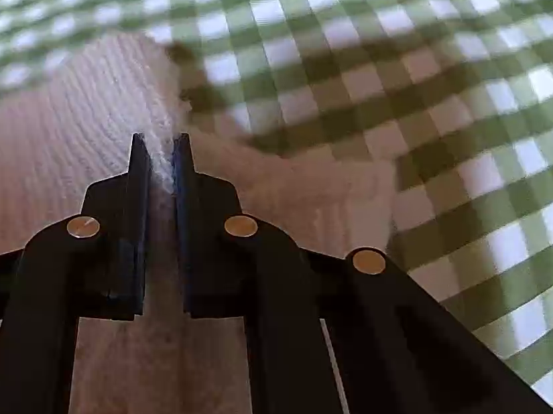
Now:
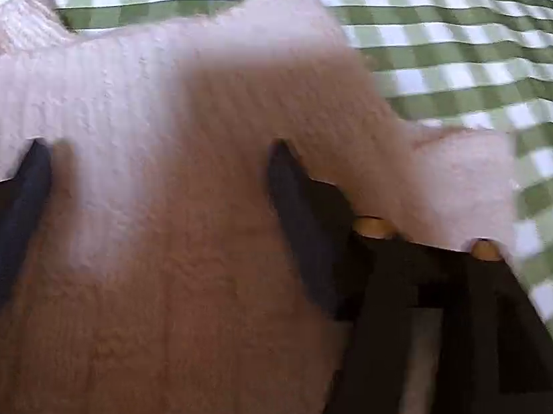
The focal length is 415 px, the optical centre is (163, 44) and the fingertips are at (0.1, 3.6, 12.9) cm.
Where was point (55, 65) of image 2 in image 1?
out of view
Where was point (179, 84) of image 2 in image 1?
[32, 151]
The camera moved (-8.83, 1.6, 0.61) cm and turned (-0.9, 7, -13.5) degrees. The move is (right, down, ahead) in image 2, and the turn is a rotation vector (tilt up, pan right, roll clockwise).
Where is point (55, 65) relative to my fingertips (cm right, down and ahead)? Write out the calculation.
Same point in image 1: out of view, so can't triangulate
Depth ≈ 15.6 cm
Right of the camera = (x − centre x) × depth / focal length = (55 − 163) × 15.6 / 415 = -4.1 cm
Down from the camera = (y − centre y) × depth / focal length = (65 − 44) × 15.6 / 415 = 0.8 cm
Offset = (right, down, depth) − fingertips = (-4.1, 0.8, 15.6) − (0.1, 3.6, 12.9) = (-4.2, -2.8, 2.7) cm
If I closed now, would that point be between the fingertips? no
